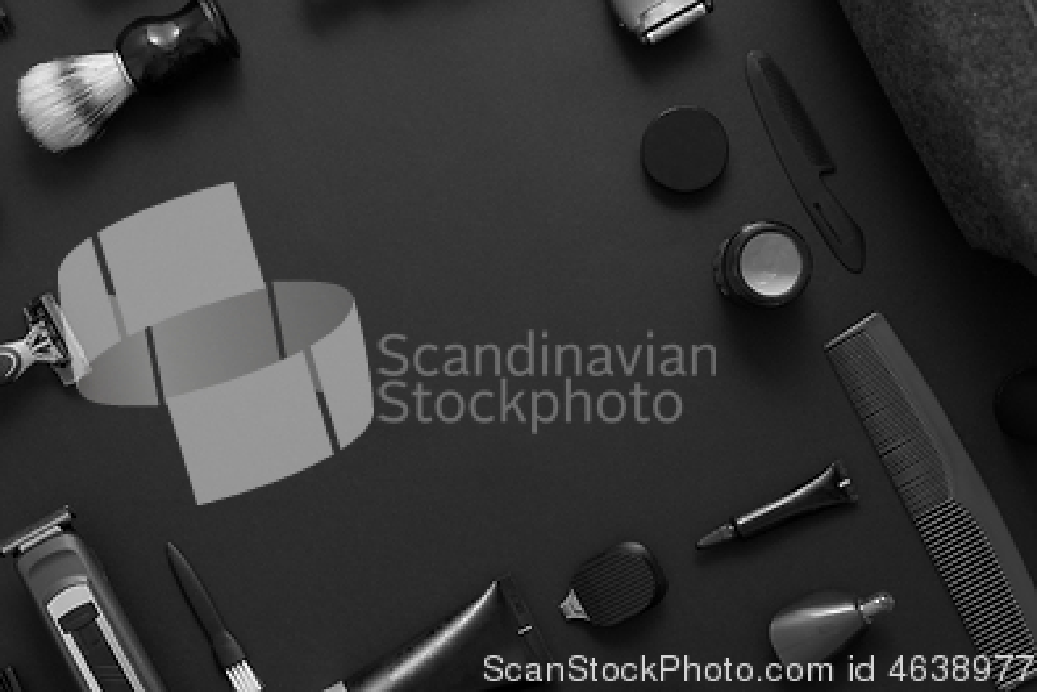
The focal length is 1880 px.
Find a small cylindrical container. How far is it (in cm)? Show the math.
Location: (764, 264)
Endpoints: (714, 272), (811, 259)
Apparent size = sqrt((811 - 714)^2 + (272 - 259)^2) = 98 px
Real size: about 4.7 cm
Distance = focal length * real size / apparent size = 1880 * 4.7 / 98 = 90.2 cm
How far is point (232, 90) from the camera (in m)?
0.93
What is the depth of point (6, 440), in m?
0.93
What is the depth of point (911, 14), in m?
0.87
